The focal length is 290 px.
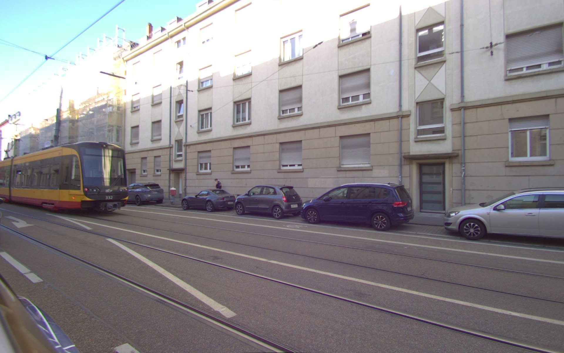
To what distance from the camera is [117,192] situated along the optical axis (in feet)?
43.1

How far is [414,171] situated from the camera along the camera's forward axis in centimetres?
1337

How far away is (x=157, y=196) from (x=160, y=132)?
7587 mm

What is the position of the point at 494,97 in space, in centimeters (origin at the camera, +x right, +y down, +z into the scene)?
(851, -296, 1149)

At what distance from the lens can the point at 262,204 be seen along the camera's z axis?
13908 millimetres

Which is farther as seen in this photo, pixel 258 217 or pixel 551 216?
pixel 258 217

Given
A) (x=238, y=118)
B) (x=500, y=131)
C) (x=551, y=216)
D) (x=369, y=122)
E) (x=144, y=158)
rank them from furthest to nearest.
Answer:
(x=144, y=158) → (x=238, y=118) → (x=369, y=122) → (x=500, y=131) → (x=551, y=216)

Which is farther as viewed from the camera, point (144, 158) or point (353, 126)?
point (144, 158)

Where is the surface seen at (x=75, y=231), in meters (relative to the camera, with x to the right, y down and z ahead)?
(-6.42, 1.71, 9.33)

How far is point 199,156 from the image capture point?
23.4 m

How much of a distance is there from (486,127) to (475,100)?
3.78 ft

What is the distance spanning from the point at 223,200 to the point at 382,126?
30.1 ft

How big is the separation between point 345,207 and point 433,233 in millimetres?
3020

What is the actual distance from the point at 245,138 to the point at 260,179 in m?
3.11

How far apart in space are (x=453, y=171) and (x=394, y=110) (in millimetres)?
3688

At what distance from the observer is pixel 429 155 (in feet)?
41.4

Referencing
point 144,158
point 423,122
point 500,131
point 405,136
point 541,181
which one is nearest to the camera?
point 541,181

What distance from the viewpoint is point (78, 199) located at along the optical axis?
12.8 meters

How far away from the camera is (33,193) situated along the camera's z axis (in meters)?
16.7

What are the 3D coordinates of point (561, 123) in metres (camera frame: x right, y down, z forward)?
(10.03, -1.80, 10.37)

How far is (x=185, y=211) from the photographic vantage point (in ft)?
58.3

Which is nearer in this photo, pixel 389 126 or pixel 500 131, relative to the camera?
pixel 500 131

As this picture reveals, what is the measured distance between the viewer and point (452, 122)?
12.4m
